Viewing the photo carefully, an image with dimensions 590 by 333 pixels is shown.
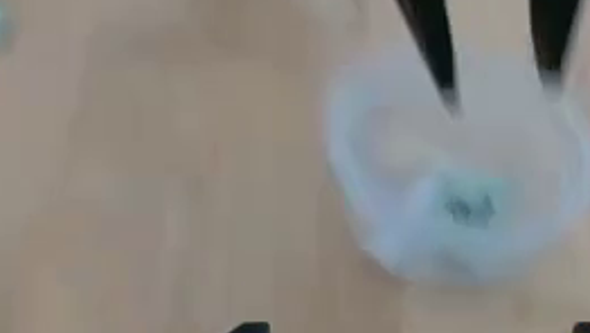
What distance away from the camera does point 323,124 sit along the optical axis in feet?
1.142

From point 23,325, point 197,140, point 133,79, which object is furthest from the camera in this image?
point 133,79

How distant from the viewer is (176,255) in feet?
0.943

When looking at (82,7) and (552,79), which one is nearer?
(552,79)

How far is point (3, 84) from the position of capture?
0.350 metres

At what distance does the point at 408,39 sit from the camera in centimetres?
40.4

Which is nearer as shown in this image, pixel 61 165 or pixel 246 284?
pixel 246 284

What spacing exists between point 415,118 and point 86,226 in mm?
144

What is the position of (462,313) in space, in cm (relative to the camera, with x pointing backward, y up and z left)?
(-27.6, -5.7, -6.6)

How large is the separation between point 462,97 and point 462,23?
0.116 meters

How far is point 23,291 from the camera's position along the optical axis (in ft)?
0.887

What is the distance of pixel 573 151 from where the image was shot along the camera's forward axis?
282 millimetres

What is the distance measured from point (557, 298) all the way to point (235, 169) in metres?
0.146

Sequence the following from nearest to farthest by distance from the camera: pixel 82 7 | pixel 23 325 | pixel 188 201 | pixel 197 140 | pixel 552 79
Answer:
pixel 552 79
pixel 23 325
pixel 188 201
pixel 197 140
pixel 82 7

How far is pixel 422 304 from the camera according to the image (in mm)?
278

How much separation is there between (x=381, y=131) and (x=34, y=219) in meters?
0.145

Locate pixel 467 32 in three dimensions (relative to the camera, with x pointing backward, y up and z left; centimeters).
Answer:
(-41.4, 7.5, -9.8)

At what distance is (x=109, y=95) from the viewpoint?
35.0 cm

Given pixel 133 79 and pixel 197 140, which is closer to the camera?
pixel 197 140

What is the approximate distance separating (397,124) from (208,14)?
14.2cm

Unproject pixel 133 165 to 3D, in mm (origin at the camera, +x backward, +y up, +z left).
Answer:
(-319, 0, 68)

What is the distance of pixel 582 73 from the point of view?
396mm

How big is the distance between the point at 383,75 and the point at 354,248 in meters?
0.073
